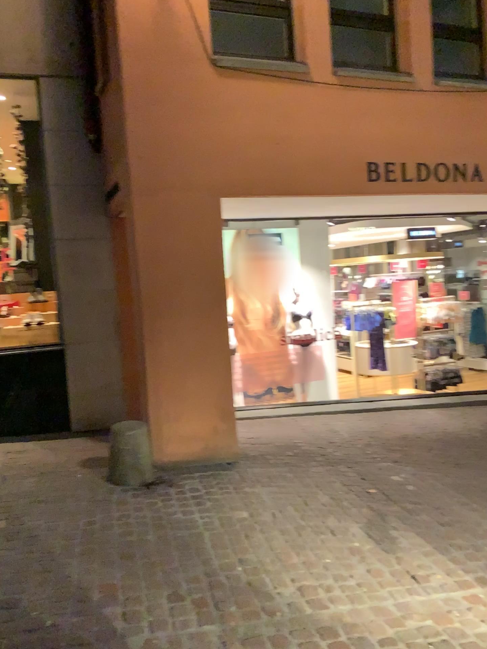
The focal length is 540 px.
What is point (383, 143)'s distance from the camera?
192 inches

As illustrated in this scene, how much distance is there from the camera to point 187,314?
14.2 feet

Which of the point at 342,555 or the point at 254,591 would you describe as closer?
the point at 254,591

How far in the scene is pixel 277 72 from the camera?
4476 mm

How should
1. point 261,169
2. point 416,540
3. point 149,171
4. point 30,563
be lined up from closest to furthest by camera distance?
point 30,563, point 416,540, point 149,171, point 261,169

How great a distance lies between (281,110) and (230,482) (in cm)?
306

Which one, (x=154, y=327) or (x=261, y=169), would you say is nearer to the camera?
(x=154, y=327)

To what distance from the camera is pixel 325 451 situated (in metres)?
4.80

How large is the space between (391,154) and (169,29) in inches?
86.2

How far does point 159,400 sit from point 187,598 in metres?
1.92

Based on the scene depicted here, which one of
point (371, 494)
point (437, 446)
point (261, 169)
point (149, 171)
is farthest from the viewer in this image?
point (437, 446)

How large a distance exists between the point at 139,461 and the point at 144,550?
104cm

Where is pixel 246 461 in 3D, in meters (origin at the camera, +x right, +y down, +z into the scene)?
(0.02, 1.14, 4.50)

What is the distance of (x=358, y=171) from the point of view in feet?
15.9

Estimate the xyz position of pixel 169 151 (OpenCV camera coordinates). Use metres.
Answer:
(-0.58, -1.36, 4.22)

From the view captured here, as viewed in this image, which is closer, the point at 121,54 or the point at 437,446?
the point at 121,54

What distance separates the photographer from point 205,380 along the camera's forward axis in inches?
174

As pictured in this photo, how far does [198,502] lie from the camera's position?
364cm

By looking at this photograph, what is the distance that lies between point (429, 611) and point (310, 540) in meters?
0.80

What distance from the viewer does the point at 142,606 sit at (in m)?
2.47

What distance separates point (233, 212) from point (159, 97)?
1.10 meters

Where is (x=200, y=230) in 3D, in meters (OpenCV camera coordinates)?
(-0.35, -0.76, 4.34)

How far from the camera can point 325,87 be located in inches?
184
